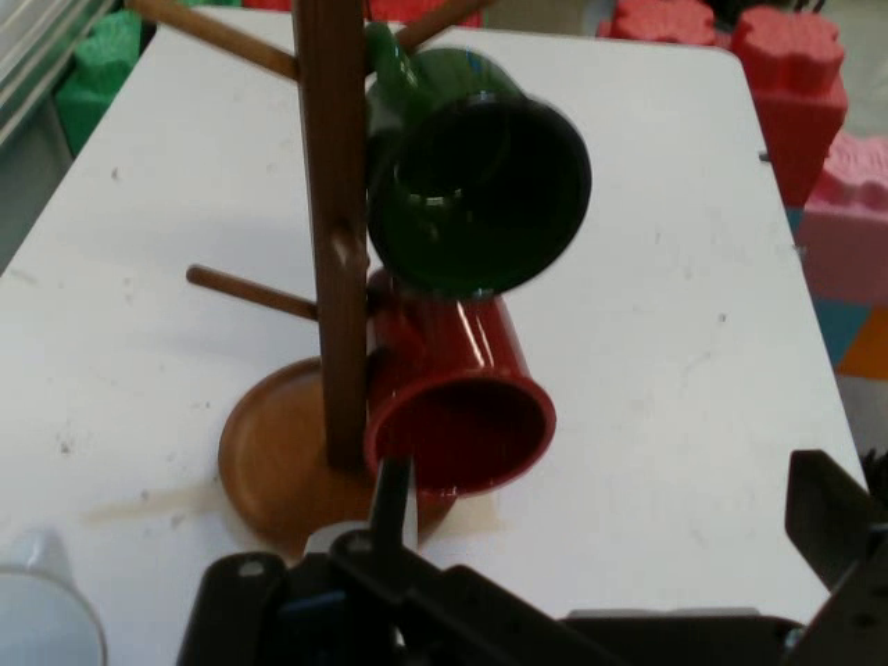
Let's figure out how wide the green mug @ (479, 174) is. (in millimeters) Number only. 85
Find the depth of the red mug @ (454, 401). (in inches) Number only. 19.7
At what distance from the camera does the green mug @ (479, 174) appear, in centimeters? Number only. 40.8
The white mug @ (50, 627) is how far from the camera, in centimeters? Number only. 38.5
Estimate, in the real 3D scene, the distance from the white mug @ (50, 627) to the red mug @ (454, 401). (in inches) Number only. 9.3
